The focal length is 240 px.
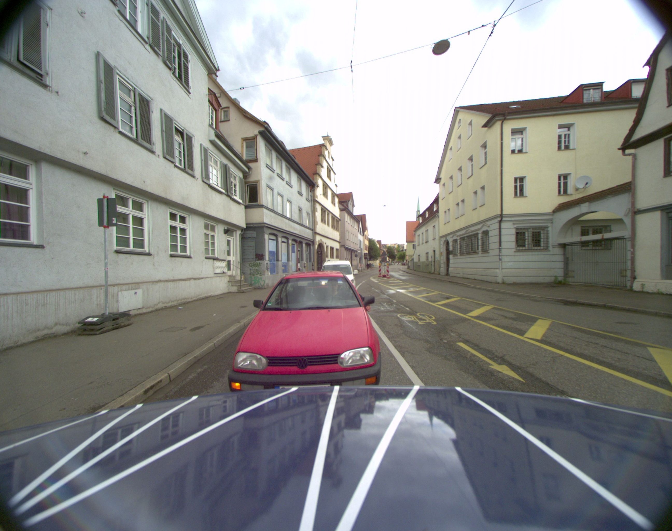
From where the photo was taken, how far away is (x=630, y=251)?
1074 centimetres

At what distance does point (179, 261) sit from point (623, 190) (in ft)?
64.3

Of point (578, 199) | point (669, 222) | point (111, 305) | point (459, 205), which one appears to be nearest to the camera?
point (111, 305)

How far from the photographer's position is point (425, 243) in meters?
34.7

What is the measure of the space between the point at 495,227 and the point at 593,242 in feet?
15.4

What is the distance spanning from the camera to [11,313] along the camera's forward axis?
4.10 metres

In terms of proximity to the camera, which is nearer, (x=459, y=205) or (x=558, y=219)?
(x=558, y=219)

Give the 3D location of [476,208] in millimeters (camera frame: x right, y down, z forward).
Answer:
(11047, -4741, 18725)

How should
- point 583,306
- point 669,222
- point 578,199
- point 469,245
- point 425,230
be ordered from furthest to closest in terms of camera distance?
point 425,230 > point 469,245 > point 578,199 > point 669,222 > point 583,306

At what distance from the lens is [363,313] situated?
353 centimetres

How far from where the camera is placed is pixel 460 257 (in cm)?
2178

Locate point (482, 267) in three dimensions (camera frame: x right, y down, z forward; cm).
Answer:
(1095, -2, 1782)

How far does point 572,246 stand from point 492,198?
5439 millimetres

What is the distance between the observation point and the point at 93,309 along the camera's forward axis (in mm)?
5473

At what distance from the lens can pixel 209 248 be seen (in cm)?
1064

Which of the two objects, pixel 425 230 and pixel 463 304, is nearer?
pixel 463 304

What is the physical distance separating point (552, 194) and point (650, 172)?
502cm

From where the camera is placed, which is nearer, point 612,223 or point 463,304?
point 463,304

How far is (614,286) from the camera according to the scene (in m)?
13.4

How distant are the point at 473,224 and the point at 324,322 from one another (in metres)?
19.7

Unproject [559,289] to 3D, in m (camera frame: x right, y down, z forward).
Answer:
(12.04, 1.15, 12.79)

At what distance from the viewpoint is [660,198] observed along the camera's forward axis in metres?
9.65

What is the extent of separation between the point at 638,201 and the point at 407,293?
10681 millimetres
